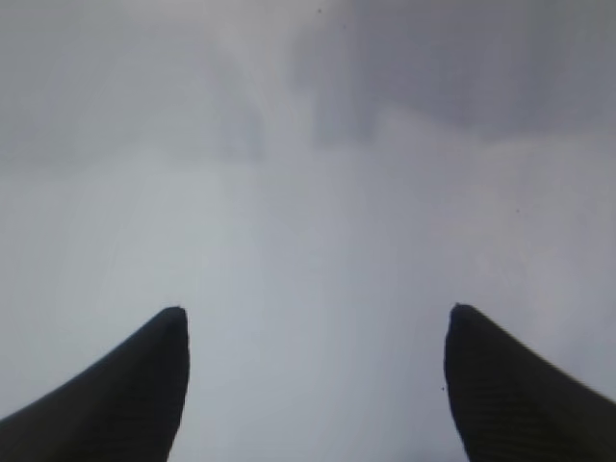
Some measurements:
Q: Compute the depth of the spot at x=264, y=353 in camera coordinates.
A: ~24.0 centimetres
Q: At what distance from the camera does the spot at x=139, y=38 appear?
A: ~20.2 centimetres
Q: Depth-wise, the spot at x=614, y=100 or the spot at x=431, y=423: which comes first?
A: the spot at x=614, y=100
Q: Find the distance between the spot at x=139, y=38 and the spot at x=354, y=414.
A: ~21.0 centimetres
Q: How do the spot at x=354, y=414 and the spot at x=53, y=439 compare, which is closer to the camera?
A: the spot at x=53, y=439
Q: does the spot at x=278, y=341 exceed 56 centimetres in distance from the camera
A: no
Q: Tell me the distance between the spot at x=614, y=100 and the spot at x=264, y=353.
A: ~20.4 centimetres
